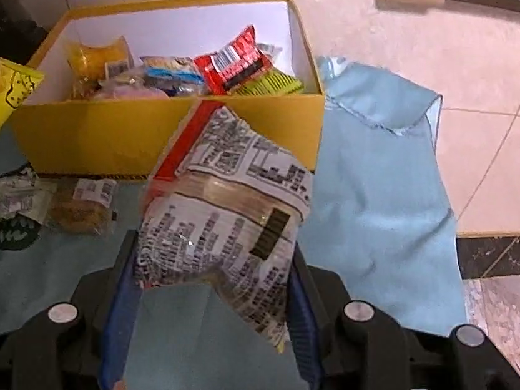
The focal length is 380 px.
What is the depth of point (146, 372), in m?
0.273
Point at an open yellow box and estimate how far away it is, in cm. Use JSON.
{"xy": [104, 135], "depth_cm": 37.0}
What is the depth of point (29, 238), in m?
0.380
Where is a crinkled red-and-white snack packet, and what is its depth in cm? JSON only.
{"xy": [223, 209], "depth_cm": 9.6}
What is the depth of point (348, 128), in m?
0.455
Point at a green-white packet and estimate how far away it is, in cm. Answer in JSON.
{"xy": [10, 200], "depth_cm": 38.8}
